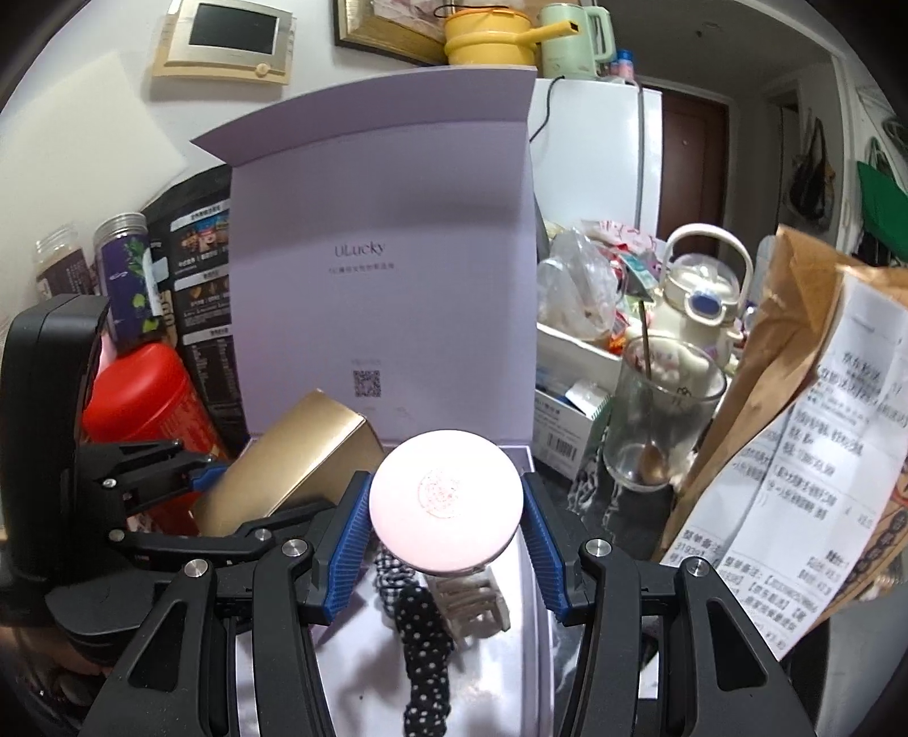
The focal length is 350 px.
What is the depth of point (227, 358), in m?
0.253
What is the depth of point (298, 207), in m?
0.205
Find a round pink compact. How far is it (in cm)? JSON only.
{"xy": [446, 495], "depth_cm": 10.6}
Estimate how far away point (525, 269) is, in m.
0.203
